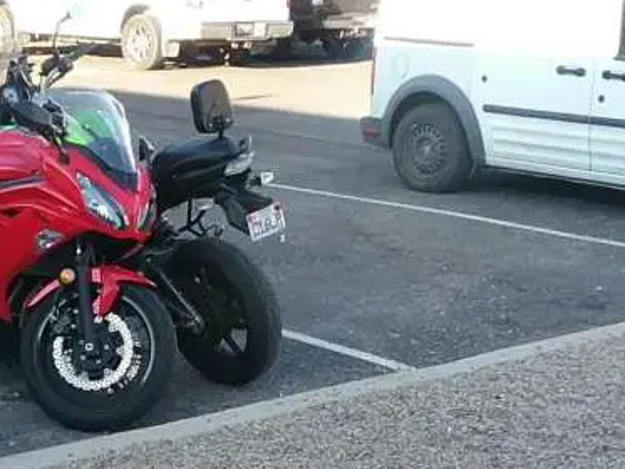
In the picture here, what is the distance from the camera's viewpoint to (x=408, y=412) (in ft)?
20.6

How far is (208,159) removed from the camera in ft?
22.3

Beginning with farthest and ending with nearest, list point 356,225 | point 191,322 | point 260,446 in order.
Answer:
point 356,225 > point 191,322 > point 260,446

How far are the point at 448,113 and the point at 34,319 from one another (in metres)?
6.68

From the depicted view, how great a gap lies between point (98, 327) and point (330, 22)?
21004 mm

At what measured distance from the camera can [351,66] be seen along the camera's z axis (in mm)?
26650

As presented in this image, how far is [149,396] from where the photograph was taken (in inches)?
251

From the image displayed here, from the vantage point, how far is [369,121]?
13.3 meters

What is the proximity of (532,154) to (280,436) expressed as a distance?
6.62 m

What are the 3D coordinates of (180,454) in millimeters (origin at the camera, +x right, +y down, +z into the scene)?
(-459, 766, 5746)

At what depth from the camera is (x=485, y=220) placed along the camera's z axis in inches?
461

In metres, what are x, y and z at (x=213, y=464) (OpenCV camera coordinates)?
(-0.34, 0.78, 5.63)

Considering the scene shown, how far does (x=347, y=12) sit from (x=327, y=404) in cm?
2136

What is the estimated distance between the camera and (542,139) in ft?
39.8

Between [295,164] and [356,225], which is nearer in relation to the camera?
[356,225]

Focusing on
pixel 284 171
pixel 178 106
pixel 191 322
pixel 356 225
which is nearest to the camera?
pixel 191 322

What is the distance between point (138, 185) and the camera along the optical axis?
6.57m

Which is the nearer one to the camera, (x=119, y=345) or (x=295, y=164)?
(x=119, y=345)

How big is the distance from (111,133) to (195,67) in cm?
1877

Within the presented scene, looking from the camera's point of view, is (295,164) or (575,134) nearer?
(575,134)

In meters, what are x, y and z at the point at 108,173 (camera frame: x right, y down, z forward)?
(-0.80, -0.24, 6.52)

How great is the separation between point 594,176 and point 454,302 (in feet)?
10.2

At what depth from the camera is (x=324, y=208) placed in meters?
12.1
